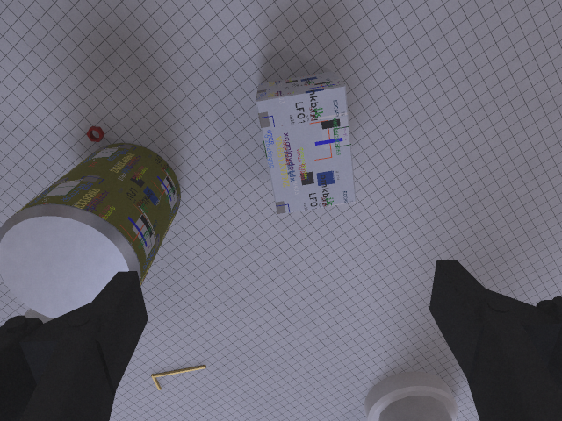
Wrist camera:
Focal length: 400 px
1. Can you measure the spot at pixel (237, 146) to the box located at (307, 141)?
Roughly 76mm
2. Is the spot at pixel (176, 375) at less than 600mm from the camera? Write 1 for yes and 0 for no.
1
3. depth from camera for the hex key located at (174, 372)
Roughly 387mm
4. Which sits in front relative to the camera, the box located at (307, 141) or the spot at pixel (173, 206)?
The box located at (307, 141)
